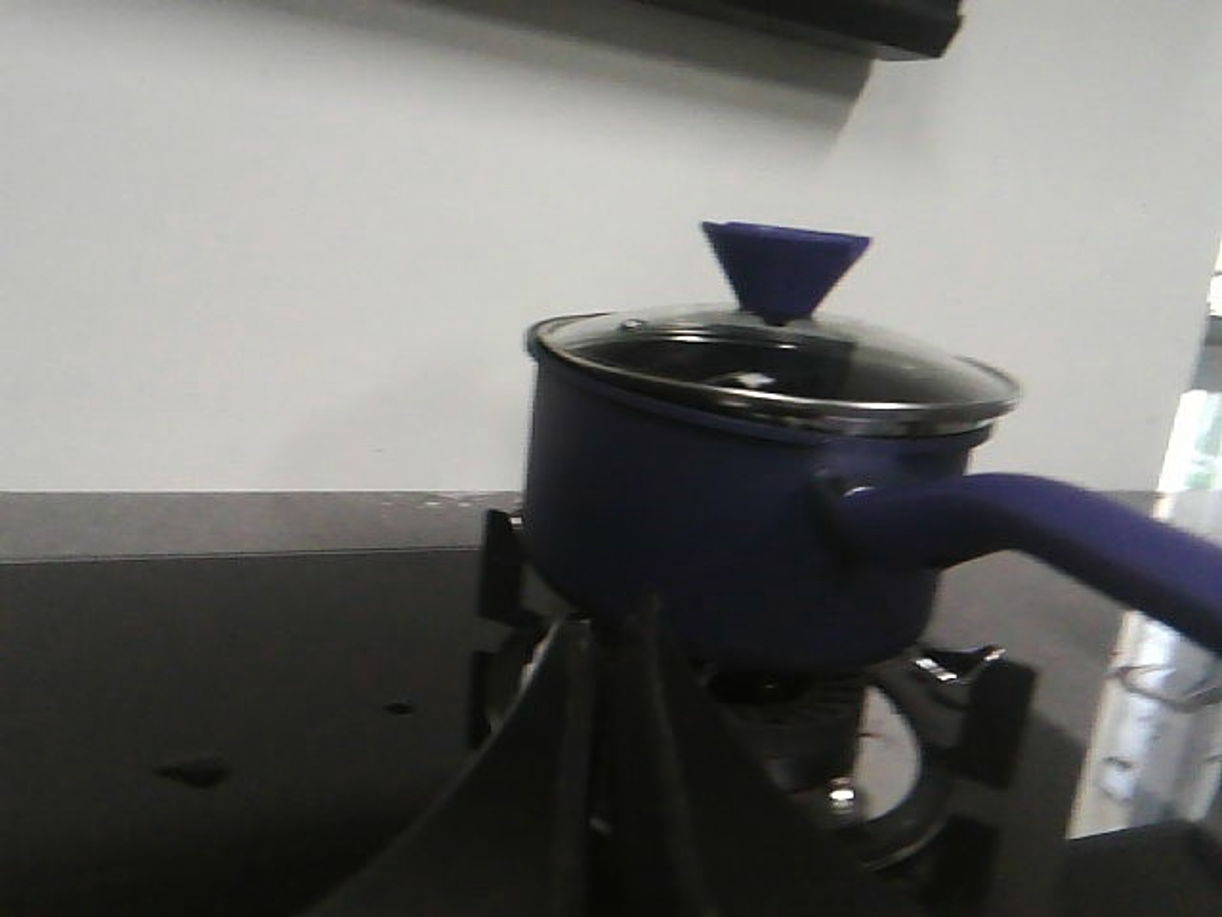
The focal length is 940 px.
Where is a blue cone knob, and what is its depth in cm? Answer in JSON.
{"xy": [783, 268], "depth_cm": 32.7}
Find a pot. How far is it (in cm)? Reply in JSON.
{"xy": [726, 516], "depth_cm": 28.6}
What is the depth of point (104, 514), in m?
0.476
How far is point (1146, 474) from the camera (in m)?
0.856
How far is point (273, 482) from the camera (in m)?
0.540
